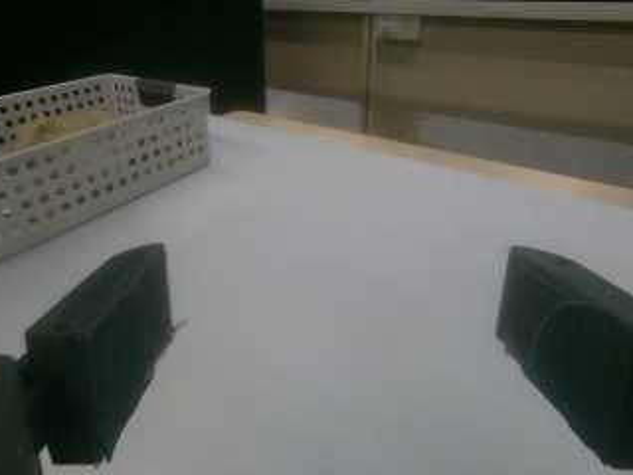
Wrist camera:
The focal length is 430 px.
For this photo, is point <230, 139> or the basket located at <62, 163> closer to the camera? basket located at <62, 163>
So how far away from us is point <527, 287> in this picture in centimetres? 7.9
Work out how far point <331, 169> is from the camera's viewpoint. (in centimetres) 48.6
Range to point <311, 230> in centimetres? 37.6
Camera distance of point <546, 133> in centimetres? 165.2
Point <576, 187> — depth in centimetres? 48.1
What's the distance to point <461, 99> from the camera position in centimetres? 173.8
